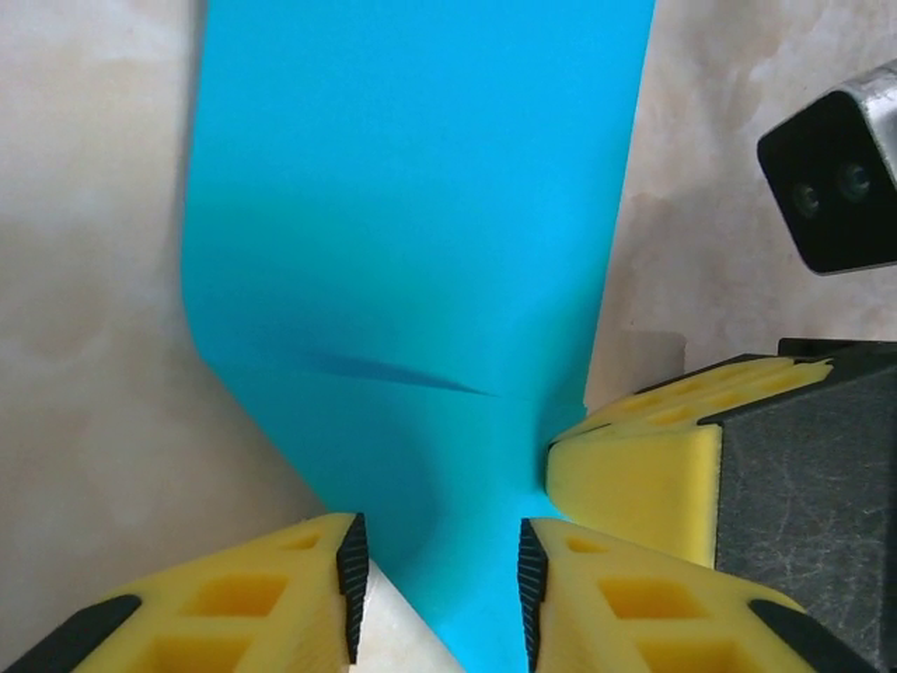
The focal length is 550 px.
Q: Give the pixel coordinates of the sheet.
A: [421, 253]
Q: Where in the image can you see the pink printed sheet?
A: I can't spot any pink printed sheet.
